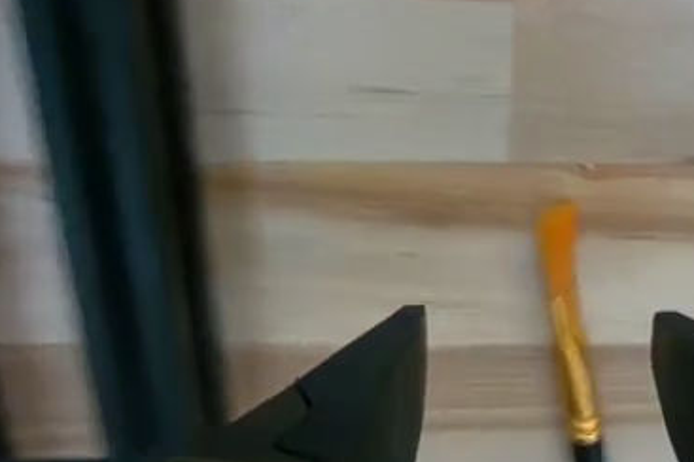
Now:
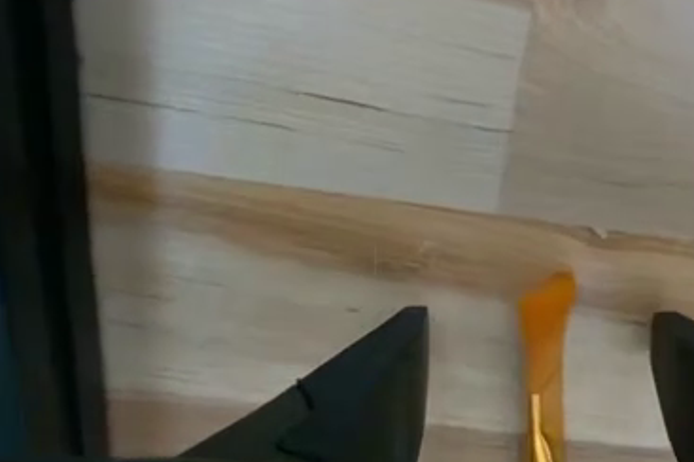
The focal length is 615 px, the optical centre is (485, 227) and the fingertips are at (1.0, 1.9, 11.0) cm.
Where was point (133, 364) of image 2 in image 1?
[242, 323]
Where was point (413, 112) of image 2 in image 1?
[437, 92]
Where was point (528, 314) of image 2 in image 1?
[543, 241]
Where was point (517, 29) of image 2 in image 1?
[505, 19]
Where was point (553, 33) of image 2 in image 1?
[532, 18]
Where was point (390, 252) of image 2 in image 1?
[432, 204]
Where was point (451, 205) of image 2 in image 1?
[473, 160]
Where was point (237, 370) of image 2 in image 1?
[323, 317]
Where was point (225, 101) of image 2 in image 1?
[299, 102]
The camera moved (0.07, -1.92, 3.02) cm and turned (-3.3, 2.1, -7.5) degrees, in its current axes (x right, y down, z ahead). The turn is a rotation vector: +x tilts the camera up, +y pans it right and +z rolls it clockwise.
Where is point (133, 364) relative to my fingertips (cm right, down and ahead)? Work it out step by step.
Match in image 1: (242, 323)
Lens distortion: small
With the camera's turn undone = (242, 323) rotated by (3.3, -2.1, 7.5) degrees = (209, 254)
Disparity in y = 254 - 364 = -110 px
Pixels from centre = 254 - 227 = 27 px
Depth = (focal length × move down - pixels from centre × move ahead) / disparity = (615 × (-1.92) - 27 × 3.02) / (-110) = (-1180.8 - 81.54) / (-110) = -1262.34 / (-110) = 11.5 cm
Right of the camera = (x - centre x) × depth / focal length = (133 - 485) × 11.5 / 615 = -6.6 cm
Down from the camera = (y - centre y) × depth / focal length = (364 - 227) × 11.5 / 615 = 2.6 cm
Offset = (right, down, depth) - fingertips = (-6.6, 2.6, 11.5) - (1.0, 1.9, 11.0) = (-7.6, 0.7, 0.5) cm
Between the fingers? no
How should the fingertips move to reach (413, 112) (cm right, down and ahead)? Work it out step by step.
Match in image 1: (437, 92)
Lens distortion: small
With the camera's turn undone = (437, 92) rotated by (3.3, -2.1, 7.5) degrees = (434, 47)
Disparity in y = 47 - 112 = -65 px
Pixels from centre = 47 - 227 = -180 px
Depth = (focal length × move down - pixels from centre × move ahead) / disparity = (615 × (-1.92) - (-180) × 3.02) / (-65) = (-1180.8 - (-543.6)) / (-65) = -637.2 / (-65) = 9.8 cm
Right of the camera = (x - centre x) × depth / focal length = (413 - 485) × 9.8 / 615 = -1.1 cm
Down from the camera = (y - centre y) × depth / focal length = (112 - 227) × 9.8 / 615 = -1.8 cm
Offset = (right, down, depth) - fingertips = (-1.1, -1.8, 9.8) - (1.0, 1.9, 11.0) = (-2.1, -3.7, -1.2) cm
Between the fingers? no
